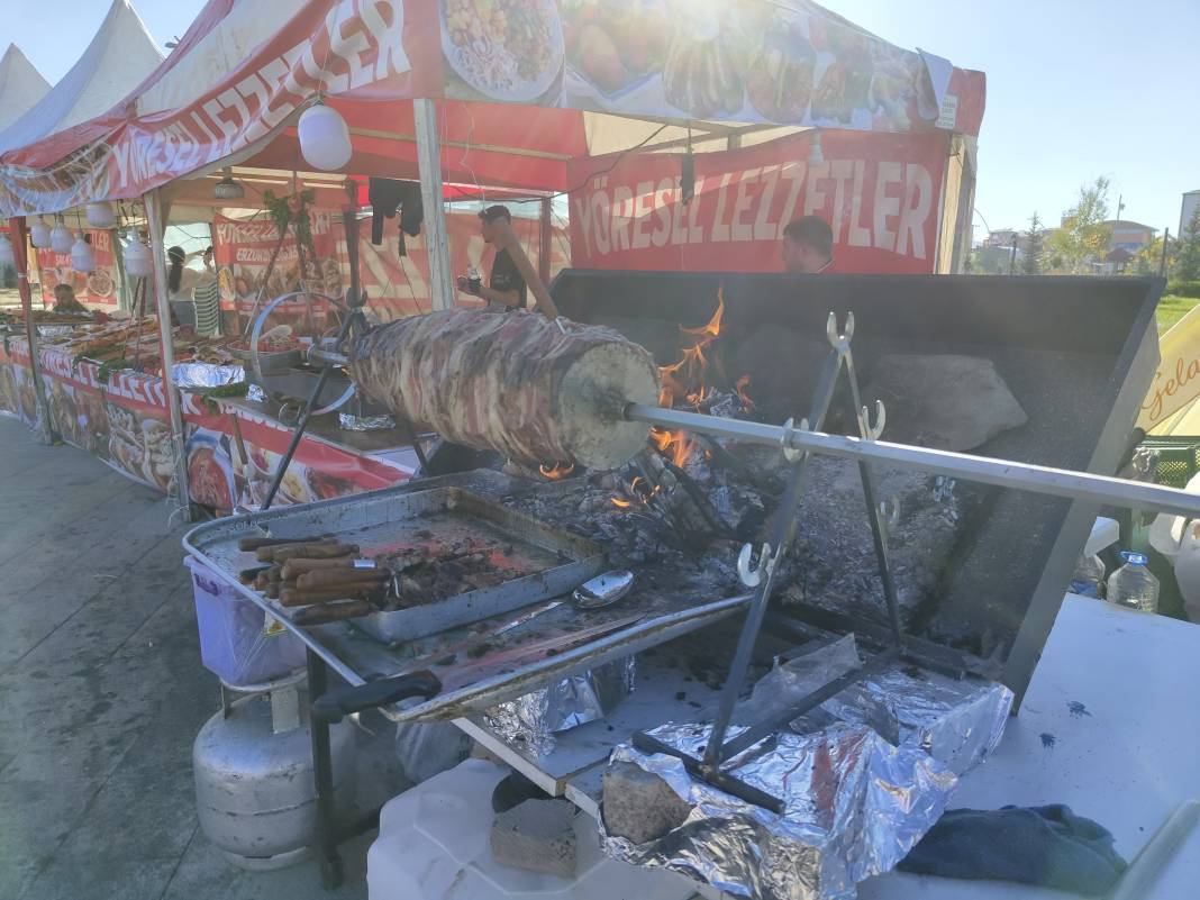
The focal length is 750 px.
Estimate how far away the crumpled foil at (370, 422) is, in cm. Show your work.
Endpoints: (339, 421), (395, 424)
Actual span ≈ 36.7 cm
Apparent span = sqrt((395 - 339)^2 + (424 - 421)^2) = 56 px
Depth = focal length * actual span / apparent span = 750 * 36.7 / 56 = 491.5 cm
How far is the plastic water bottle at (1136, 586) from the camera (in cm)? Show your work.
Endpoints: (1134, 552), (1134, 610)
Actual span ≈ 27.4 cm
Apparent span = 610 - 552 = 58 px
Depth = focal length * actual span / apparent span = 750 * 27.4 / 58 = 354.3 cm
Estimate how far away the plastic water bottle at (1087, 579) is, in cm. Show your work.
Endpoints: (1087, 554), (1087, 597)
Actual span ≈ 20.9 cm
Apparent span = 597 - 554 = 43 px
Depth = focal length * actual span / apparent span = 750 * 20.9 / 43 = 364.5 cm
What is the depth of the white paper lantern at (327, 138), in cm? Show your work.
Endpoints: (325, 104), (325, 172)
Actual span ≈ 32.9 cm
Apparent span = 172 - 104 = 68 px
Depth = focal length * actual span / apparent span = 750 * 32.9 / 68 = 362.9 cm
